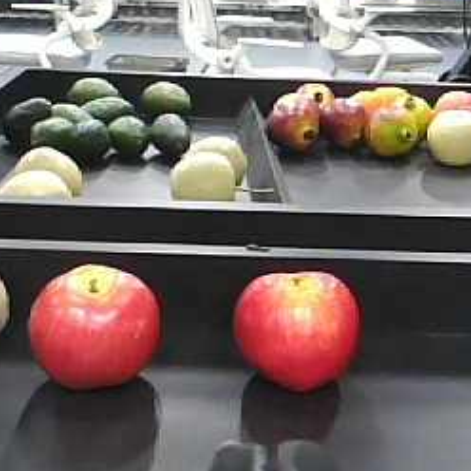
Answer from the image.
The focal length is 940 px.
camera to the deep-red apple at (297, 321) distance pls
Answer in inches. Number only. 27.4
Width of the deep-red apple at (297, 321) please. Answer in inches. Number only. 3.7
